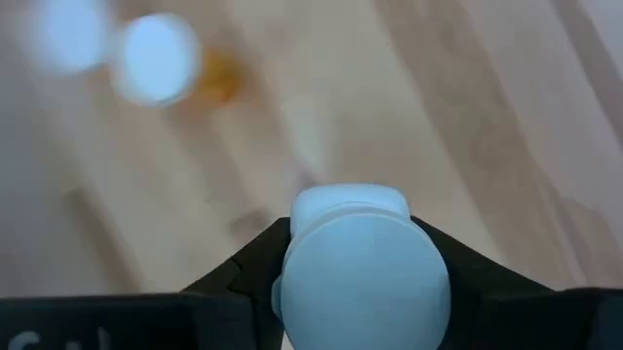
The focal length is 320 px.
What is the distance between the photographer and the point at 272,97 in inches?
8.87

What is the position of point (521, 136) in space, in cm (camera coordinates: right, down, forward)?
(13.2, -2.7, 20.0)

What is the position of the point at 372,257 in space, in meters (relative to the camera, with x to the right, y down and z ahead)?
(0.013, 0.018, 0.071)

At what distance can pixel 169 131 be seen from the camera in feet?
0.798

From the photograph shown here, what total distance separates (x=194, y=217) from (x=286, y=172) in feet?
0.277

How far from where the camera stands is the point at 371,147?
0.217m

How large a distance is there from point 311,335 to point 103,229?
10.41 inches

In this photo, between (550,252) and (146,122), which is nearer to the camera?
(550,252)

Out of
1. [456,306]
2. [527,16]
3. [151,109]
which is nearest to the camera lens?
[456,306]

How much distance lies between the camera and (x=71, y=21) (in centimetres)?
17.3

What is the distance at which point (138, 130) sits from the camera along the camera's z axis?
248 millimetres

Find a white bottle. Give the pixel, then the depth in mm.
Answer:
(359,269), 71 mm

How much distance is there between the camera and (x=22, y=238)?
0.926 feet

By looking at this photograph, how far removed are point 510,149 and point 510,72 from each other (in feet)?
0.158

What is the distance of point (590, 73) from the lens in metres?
0.188

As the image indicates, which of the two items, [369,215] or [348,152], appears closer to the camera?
[369,215]

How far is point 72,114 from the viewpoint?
0.843ft

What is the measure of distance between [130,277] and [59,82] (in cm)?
17.2
